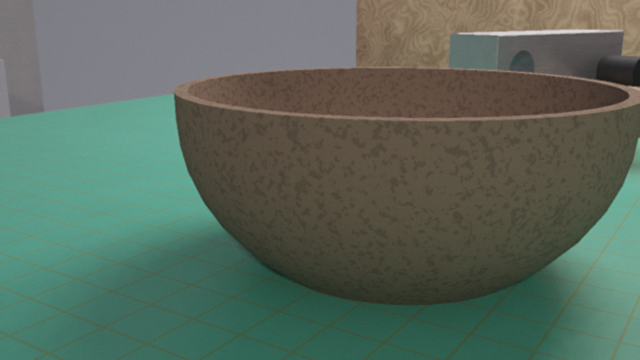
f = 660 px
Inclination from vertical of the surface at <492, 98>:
5 deg
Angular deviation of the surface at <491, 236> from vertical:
23 deg
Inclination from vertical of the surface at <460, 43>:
0 deg
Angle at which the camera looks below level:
14 deg
